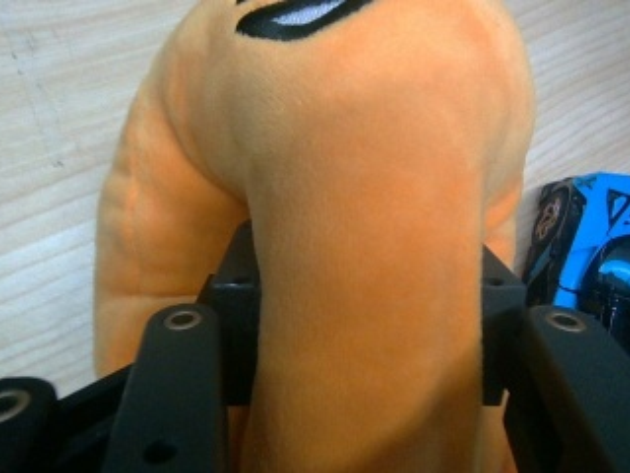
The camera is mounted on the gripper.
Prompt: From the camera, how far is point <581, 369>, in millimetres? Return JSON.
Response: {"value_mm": 61}

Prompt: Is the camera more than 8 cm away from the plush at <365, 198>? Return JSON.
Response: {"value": false}

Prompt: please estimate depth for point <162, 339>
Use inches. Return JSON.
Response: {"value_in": 2.7}

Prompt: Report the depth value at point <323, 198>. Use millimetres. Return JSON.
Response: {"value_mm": 66}

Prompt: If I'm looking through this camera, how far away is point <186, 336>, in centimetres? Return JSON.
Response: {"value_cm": 6.9}

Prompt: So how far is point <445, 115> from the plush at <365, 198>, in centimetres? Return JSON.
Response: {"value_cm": 1.9}

